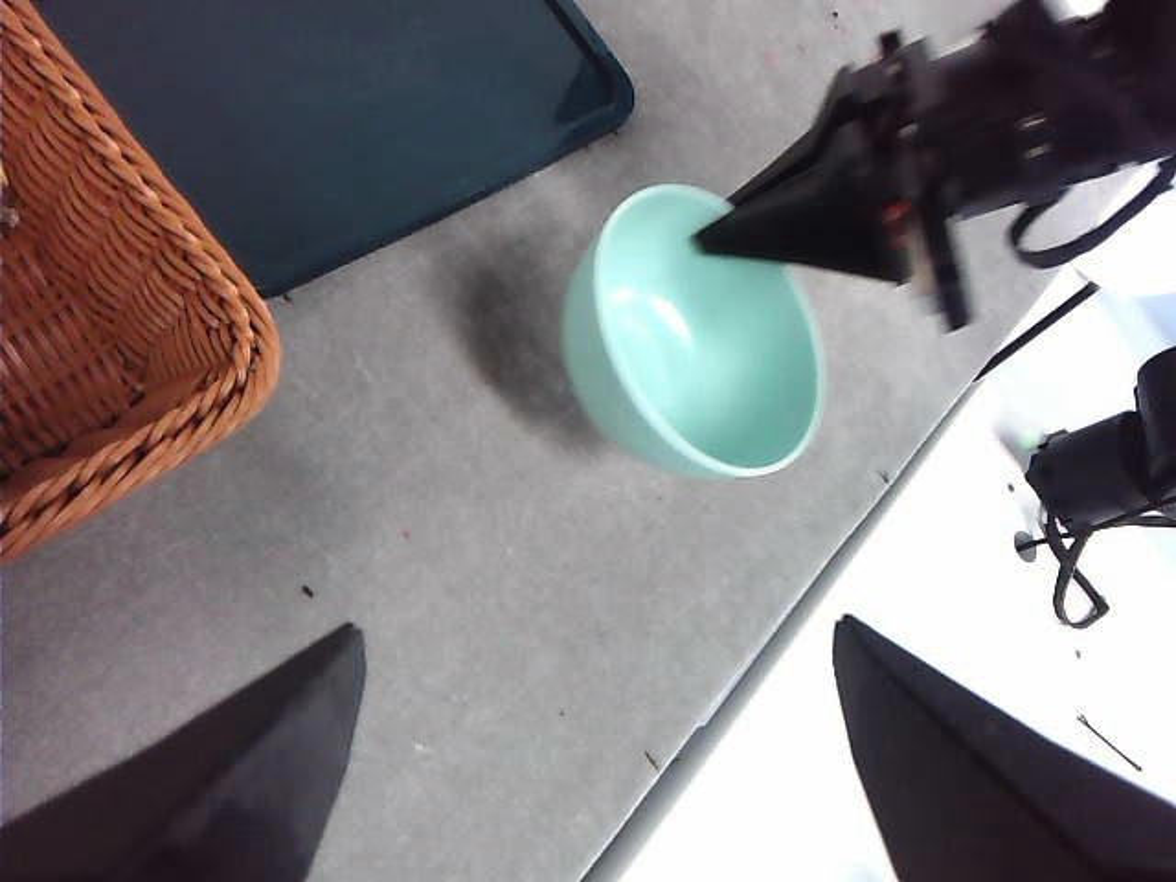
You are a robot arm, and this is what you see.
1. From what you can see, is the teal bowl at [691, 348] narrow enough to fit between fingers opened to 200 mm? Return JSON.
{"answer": true}
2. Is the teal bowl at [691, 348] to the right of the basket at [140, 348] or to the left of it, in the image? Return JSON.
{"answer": "right"}
